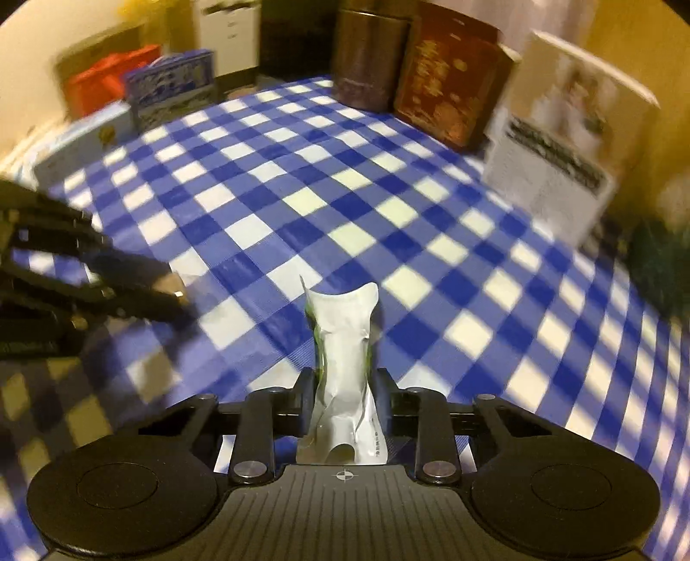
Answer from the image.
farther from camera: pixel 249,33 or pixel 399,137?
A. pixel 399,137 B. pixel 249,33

B

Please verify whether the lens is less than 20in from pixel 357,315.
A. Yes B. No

A

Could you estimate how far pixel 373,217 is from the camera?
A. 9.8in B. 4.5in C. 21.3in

A

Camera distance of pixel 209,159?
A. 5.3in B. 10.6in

B

